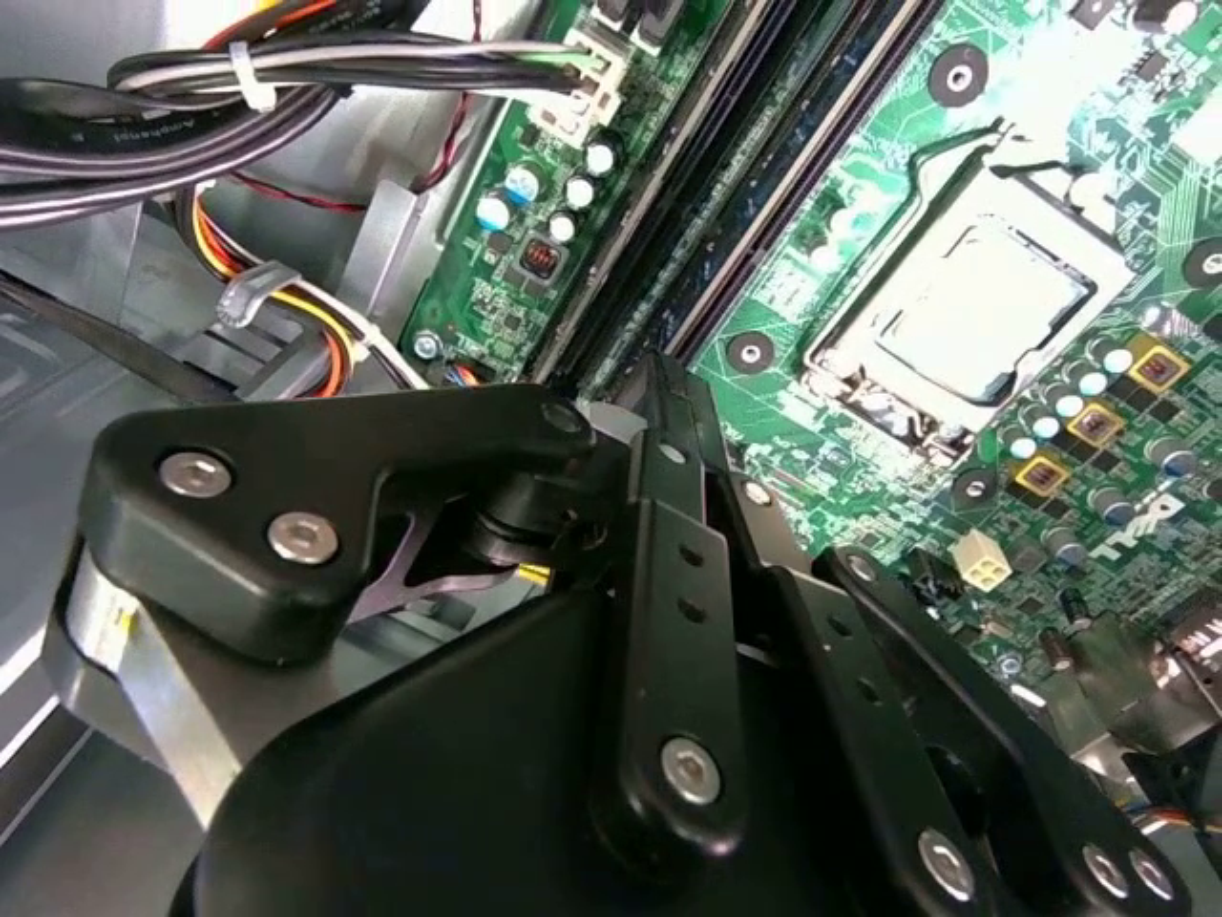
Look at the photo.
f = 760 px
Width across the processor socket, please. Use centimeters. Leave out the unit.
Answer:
5.2
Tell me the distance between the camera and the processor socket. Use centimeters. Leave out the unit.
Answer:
17.3
